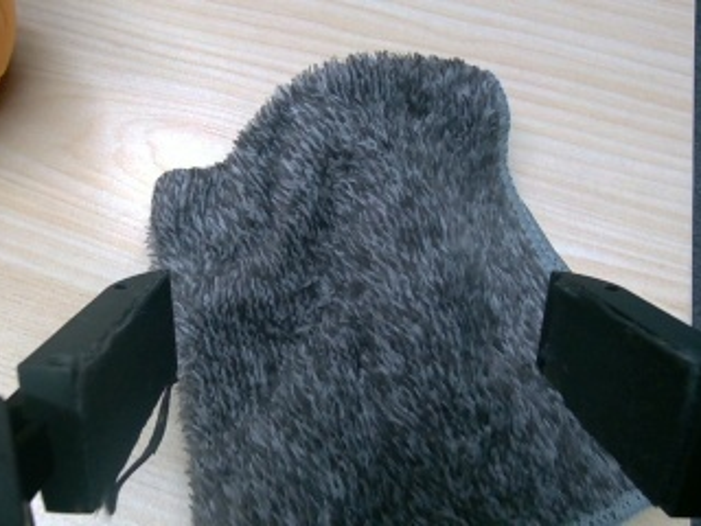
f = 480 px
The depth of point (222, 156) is 18.9 centimetres.
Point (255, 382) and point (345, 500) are 4.1 centimetres apart.
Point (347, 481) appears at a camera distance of 12.3 centimetres.
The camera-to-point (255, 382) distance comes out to 14.0 centimetres.
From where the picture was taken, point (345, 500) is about 12.1 centimetres away.
